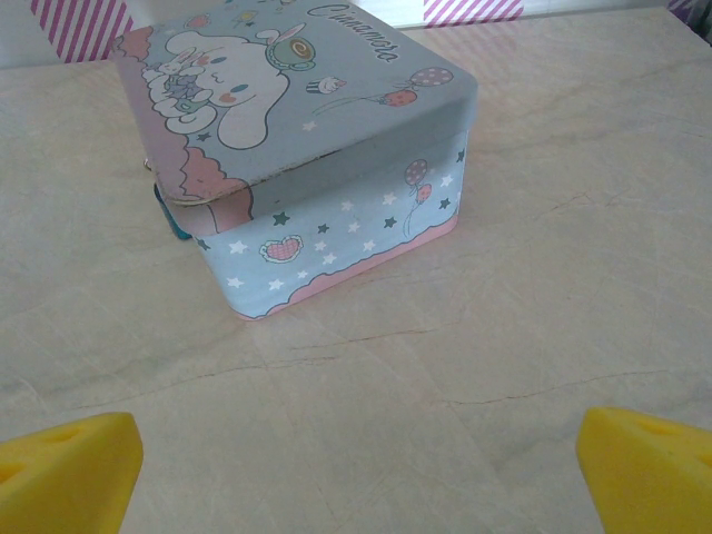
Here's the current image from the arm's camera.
Operator: Project the fingertip-to-tin at (317, 134) vector onto the approach axis: how long is it? Answer in a sentence.
Robot: Projected onto the approach axis, the distance from the fingertips to the tin at (317, 134) comes to 3.9 inches.
Operator: hmm, the tin at (317, 134)... left of my hand or right? Answer in a sentence.
Robot: Aligning the TCP with the tin at (317, 134) requires a shift to the left.
Operator: Along the tool's up/down axis, how far is the tin at (317, 134) from the gripper's pointing line? Answer in a sentence.
Robot: In the tool frame, the up-or-down offset from the tool line to the tin at (317, 134) is 1.8 inches up.
